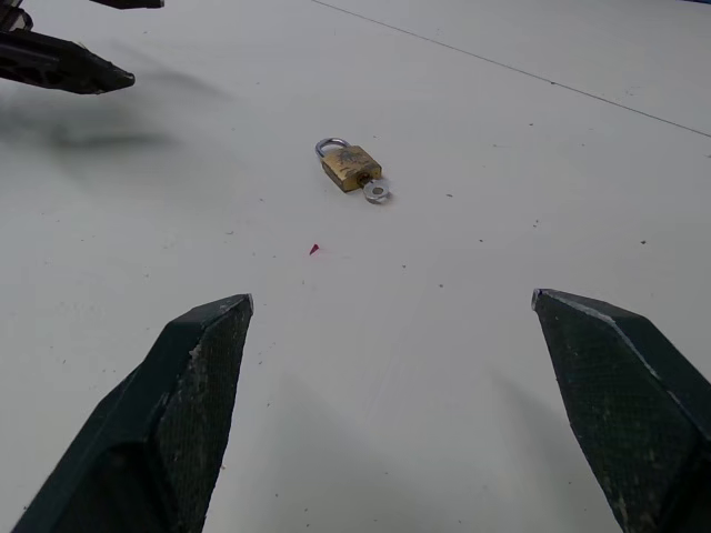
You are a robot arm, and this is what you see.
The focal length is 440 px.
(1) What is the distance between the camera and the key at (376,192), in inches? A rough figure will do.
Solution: roughly 8 in
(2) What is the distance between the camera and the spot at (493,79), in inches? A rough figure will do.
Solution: roughly 12 in
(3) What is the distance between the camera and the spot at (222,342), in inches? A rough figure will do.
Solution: roughly 3 in
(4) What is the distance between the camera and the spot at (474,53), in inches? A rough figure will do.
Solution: roughly 13 in
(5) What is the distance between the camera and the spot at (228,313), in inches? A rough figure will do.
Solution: roughly 3 in
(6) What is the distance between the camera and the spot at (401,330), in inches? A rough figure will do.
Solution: roughly 6 in
